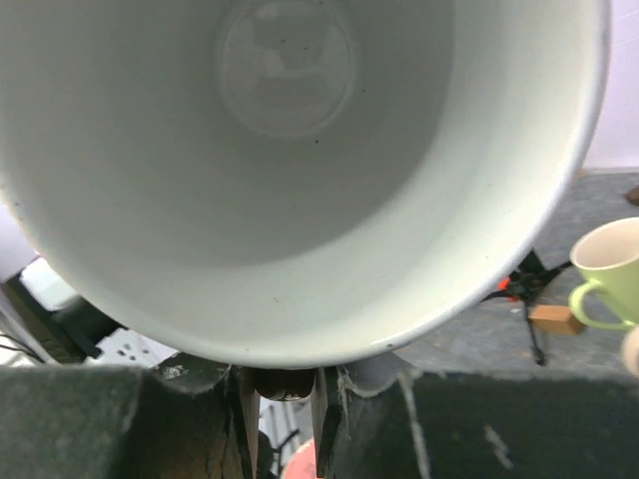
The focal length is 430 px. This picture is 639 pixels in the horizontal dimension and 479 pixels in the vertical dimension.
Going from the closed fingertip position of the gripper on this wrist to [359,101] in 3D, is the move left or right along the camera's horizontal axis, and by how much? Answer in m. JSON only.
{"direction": "right", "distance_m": 0.024}

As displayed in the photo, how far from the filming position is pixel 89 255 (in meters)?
0.074

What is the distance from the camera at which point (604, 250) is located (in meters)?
0.473

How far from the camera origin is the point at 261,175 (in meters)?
0.128

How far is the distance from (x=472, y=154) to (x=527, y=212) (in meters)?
0.024

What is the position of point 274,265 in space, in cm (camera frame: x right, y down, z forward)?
(-1.1, 0.6, 10.0)

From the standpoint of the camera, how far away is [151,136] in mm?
106

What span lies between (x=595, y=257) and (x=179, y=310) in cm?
50.5

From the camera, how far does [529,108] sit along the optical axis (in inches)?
3.27

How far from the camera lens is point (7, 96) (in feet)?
0.228

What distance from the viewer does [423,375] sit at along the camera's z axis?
0.034 metres

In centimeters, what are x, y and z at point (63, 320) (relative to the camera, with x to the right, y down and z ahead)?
(-28.0, 8.9, 45.0)

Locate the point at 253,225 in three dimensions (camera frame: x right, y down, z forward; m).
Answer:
(-0.017, -0.004, 0.111)

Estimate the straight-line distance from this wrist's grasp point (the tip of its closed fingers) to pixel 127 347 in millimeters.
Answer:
418

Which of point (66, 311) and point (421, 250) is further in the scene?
point (66, 311)

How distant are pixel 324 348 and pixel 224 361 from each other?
18 millimetres

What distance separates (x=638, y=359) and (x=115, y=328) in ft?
1.651

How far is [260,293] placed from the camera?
91mm

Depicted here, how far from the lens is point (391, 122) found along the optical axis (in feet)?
0.406

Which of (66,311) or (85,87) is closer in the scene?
(85,87)

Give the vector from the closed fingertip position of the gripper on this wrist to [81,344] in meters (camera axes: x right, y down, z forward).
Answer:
(-0.251, 0.099, 0.308)

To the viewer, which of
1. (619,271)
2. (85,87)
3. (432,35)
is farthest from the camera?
(619,271)

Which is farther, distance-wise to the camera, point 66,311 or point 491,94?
point 66,311

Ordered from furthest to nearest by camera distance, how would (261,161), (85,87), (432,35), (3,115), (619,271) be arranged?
1. (619,271)
2. (261,161)
3. (432,35)
4. (85,87)
5. (3,115)

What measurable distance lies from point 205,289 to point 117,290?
0.060ft

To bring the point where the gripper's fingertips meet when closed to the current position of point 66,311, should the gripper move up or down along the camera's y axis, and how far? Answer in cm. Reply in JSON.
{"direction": "down", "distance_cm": 6.3}

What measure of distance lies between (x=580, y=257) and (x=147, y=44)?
491mm
